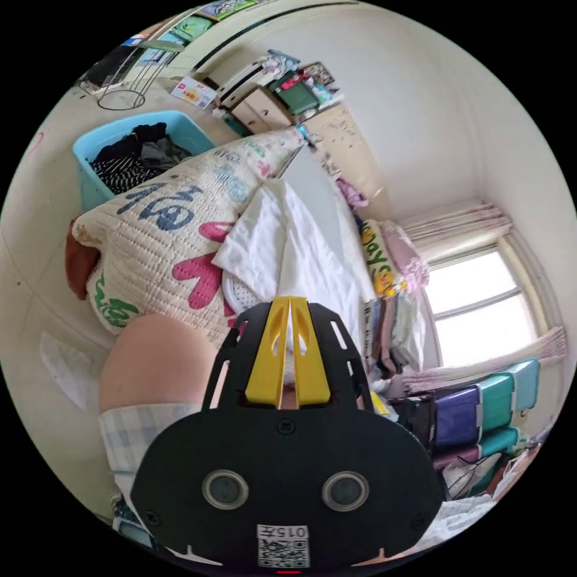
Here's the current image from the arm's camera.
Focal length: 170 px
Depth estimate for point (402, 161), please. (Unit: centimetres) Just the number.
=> 153.2
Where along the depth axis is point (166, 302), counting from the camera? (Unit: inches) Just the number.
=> 6.2
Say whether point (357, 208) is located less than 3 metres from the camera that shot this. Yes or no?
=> Yes.
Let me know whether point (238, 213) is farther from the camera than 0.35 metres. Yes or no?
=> No.
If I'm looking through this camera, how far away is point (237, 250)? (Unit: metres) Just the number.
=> 0.195
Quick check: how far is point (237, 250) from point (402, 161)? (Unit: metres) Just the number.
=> 2.681
